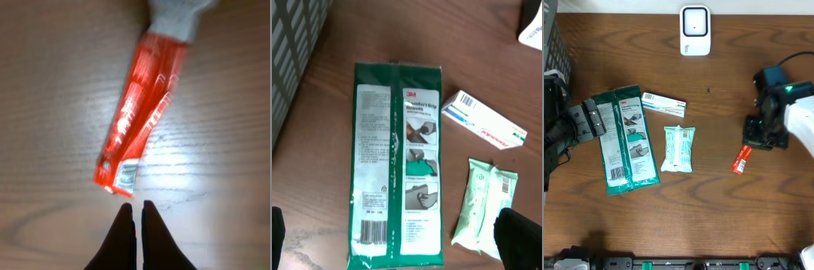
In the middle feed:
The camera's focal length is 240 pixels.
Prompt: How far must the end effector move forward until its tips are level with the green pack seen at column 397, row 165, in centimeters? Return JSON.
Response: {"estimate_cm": 22.6}

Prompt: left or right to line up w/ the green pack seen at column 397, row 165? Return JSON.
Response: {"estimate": "right"}

